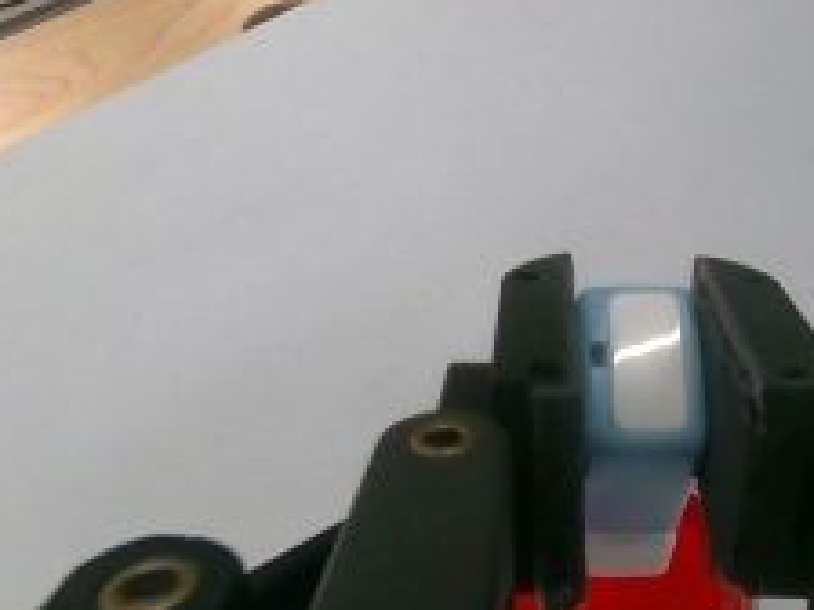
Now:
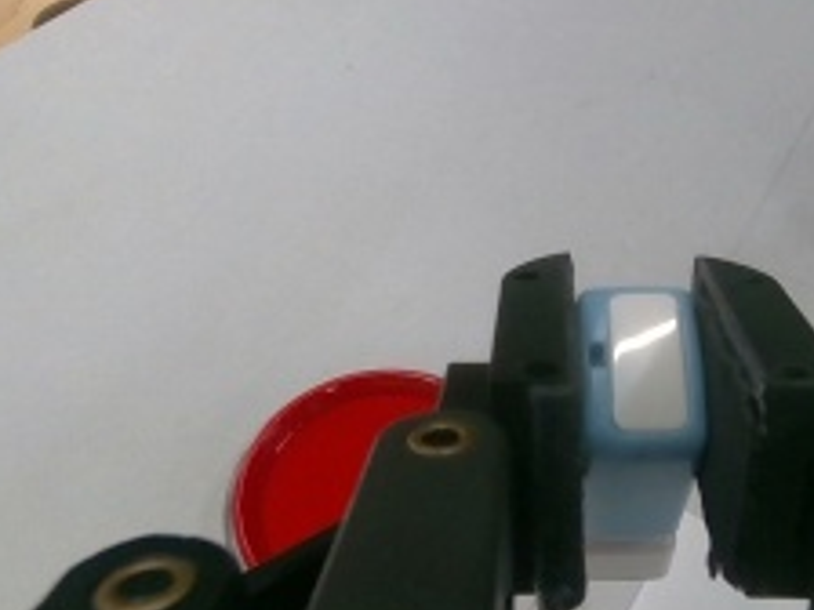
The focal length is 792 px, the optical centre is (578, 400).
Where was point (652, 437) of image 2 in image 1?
moved
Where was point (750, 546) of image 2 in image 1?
on the gripper
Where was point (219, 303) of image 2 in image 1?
[406, 336]
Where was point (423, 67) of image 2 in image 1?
[637, 98]
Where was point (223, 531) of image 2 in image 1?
hidden
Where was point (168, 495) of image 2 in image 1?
hidden
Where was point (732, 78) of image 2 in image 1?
out of view
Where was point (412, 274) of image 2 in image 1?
hidden
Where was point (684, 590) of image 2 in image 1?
out of view
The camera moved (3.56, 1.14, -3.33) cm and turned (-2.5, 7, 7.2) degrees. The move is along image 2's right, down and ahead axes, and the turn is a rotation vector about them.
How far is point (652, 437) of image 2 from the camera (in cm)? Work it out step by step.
Same point in image 1: it moved, so can't triangulate
Estimated depth ~ 9.9 cm
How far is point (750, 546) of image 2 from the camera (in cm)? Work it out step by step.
Same point in image 1: it moves with the camera, so can't triangulate
Estimated depth ~ 8.9 cm
